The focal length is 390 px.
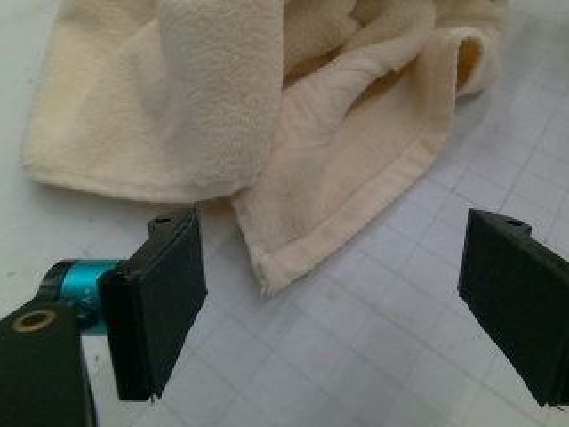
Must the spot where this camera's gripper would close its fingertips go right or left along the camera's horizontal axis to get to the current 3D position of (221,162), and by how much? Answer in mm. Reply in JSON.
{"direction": "left", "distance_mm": 38}

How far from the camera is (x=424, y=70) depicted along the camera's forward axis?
21.4cm

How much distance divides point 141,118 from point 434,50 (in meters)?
0.160

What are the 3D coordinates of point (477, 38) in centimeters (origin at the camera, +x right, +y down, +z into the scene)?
(10.3, -9.4, 20.2)

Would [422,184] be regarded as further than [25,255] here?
Yes

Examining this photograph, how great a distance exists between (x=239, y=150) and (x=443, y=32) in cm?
14.3

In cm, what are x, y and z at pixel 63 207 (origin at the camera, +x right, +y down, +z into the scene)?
(-10.7, -0.3, 18.9)

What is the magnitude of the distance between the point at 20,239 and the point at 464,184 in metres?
0.219

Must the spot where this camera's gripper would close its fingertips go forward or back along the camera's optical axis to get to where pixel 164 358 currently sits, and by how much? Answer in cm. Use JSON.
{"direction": "back", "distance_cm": 3.6}

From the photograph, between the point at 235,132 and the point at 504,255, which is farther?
the point at 235,132

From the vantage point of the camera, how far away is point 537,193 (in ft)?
0.648

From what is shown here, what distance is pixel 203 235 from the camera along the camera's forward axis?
180 mm

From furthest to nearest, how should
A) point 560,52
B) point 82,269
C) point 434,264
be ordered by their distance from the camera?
point 560,52 → point 434,264 → point 82,269

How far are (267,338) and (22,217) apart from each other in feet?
0.431

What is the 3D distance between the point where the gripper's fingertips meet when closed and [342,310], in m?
0.060

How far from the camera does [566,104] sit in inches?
9.45

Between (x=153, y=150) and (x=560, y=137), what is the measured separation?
229 mm

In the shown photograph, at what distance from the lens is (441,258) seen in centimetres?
17.4

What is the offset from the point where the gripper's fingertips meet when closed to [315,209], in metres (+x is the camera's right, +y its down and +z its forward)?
(0.002, -0.008, 0.071)

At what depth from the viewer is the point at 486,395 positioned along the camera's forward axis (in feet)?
0.462

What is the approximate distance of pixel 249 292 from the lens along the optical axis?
0.165m

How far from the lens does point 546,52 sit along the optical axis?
275 millimetres

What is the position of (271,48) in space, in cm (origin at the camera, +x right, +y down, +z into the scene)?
(-0.5, -6.5, 15.1)

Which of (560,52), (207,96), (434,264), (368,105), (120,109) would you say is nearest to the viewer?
(207,96)

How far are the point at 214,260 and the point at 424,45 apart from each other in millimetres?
166

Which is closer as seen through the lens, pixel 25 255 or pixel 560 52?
pixel 25 255

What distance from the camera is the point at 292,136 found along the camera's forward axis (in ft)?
0.572
